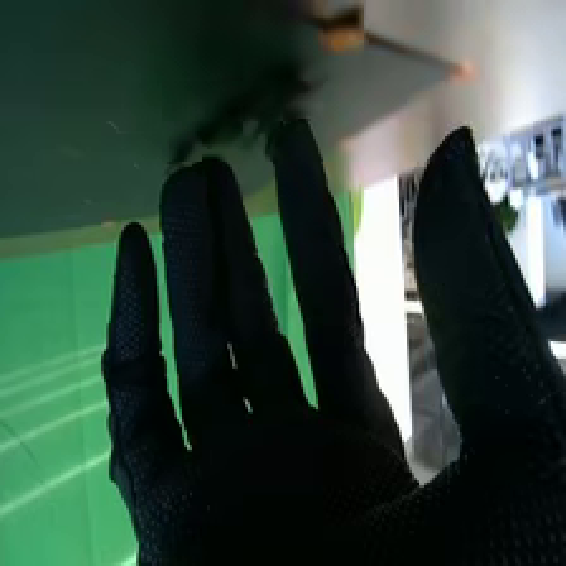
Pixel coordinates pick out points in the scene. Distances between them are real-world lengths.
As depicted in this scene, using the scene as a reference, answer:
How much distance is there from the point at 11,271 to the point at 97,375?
0.215 m

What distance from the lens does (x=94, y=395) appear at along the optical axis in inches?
28.05

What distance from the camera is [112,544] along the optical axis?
0.733 m

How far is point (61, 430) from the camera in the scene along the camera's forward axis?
674mm

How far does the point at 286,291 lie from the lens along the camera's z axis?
105.0cm

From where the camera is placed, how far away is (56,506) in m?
0.667

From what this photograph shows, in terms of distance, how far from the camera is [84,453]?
700 millimetres

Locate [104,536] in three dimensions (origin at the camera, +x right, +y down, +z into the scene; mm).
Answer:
(-463, 369, 724)

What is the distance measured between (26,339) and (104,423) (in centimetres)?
19.8

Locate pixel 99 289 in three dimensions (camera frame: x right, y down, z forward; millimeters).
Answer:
(-472, 12, 720)

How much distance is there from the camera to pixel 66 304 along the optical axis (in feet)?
2.233

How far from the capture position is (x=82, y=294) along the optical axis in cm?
69.9

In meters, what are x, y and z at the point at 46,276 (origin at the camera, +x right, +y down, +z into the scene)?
(-0.557, -0.005, 0.659)

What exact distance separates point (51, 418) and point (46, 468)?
0.213 ft

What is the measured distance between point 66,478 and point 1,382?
0.181 metres

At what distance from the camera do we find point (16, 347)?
62.8cm

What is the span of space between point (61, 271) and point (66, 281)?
0.055 ft

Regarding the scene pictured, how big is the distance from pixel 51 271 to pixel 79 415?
0.674ft
